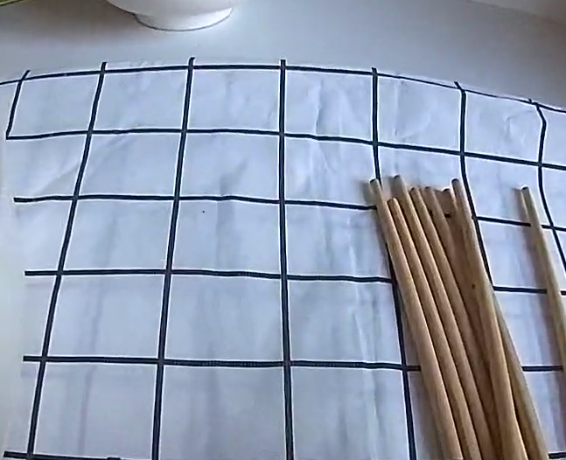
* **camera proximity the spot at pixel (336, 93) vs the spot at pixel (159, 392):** The spot at pixel (159, 392)
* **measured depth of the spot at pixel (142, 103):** 10.3 in
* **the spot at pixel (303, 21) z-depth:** 13.7 in
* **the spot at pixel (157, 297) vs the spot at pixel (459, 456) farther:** The spot at pixel (157, 297)
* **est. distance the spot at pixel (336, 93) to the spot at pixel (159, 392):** 6.7 in
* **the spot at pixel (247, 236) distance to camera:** 9.0 in
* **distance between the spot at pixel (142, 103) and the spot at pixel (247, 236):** 3.7 in
